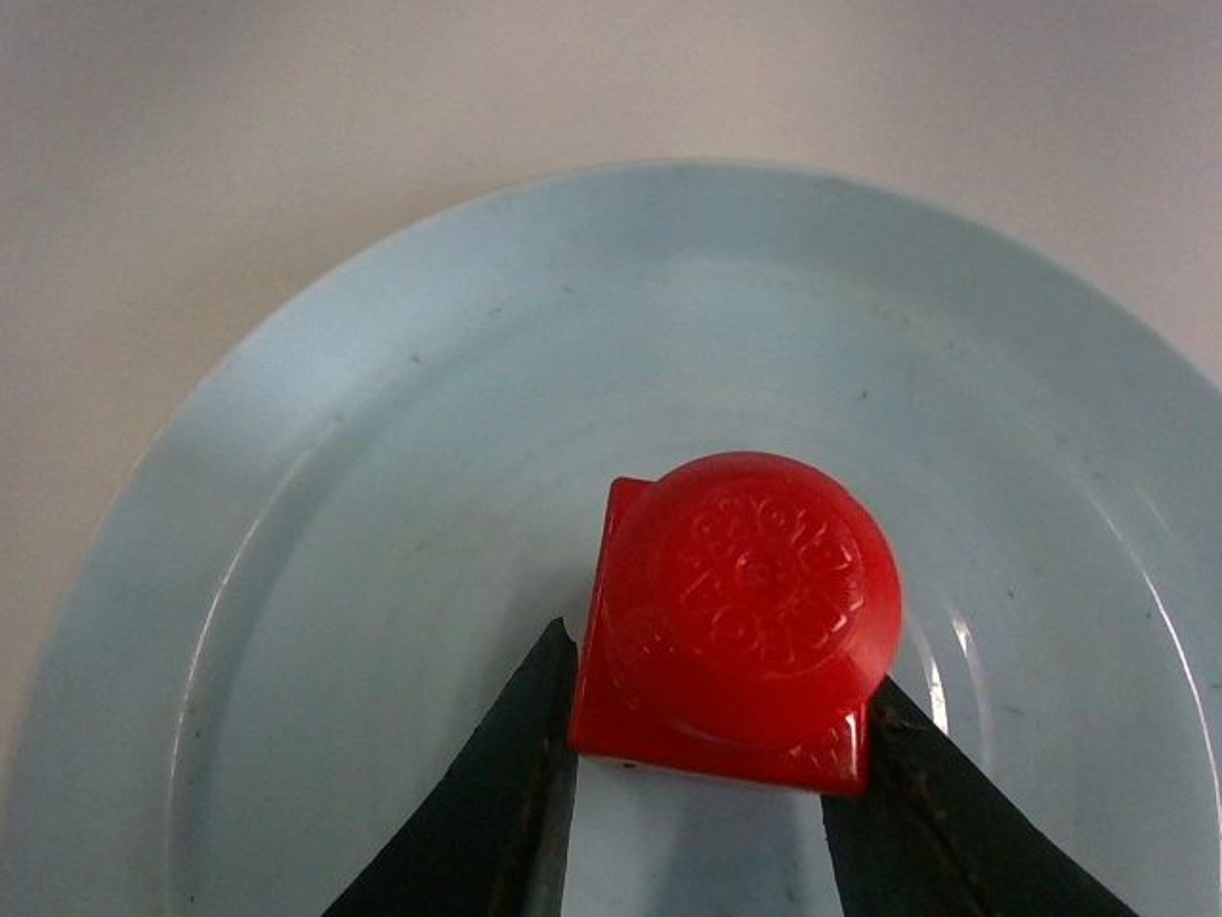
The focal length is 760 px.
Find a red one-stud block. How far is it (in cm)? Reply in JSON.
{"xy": [745, 625], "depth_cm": 6.9}
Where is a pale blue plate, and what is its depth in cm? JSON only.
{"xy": [333, 558], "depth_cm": 12.5}
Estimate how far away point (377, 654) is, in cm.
11.9
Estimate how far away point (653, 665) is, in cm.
7.1
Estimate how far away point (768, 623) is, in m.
0.069
